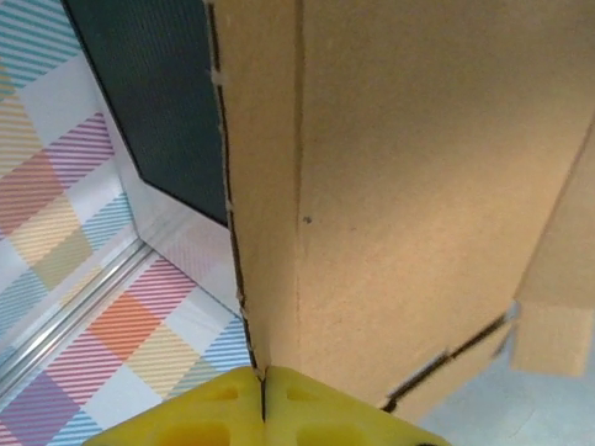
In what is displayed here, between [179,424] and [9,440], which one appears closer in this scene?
[179,424]

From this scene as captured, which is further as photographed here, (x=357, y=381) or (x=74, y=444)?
(x=74, y=444)

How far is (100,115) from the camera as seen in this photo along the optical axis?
55.6cm

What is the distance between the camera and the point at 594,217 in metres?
0.218

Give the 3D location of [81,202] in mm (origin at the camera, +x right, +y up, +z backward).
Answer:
(-292, 27, -631)

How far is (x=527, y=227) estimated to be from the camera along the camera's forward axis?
20.7cm

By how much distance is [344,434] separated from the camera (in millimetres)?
73

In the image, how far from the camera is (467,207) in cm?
15.9

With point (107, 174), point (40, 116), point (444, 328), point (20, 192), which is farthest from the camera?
point (107, 174)

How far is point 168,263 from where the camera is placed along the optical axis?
850 mm

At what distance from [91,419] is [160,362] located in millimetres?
128

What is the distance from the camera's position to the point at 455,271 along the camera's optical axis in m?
0.181

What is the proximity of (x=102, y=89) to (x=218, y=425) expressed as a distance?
0.326 m

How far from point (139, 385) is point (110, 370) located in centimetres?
5.3

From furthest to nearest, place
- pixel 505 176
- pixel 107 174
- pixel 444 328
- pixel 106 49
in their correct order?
pixel 107 174 → pixel 106 49 → pixel 444 328 → pixel 505 176

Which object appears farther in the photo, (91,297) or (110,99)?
(91,297)

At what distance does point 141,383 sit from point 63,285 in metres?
0.195

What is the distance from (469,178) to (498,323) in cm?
12.9

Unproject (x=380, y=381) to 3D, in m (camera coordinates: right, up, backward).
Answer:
(0.032, -0.061, -0.193)

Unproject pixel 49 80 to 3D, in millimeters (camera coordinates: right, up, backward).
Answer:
(-250, 144, -462)

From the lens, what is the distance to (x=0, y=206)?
50.8cm

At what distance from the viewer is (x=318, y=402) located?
2.97 inches

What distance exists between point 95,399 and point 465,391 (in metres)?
0.537
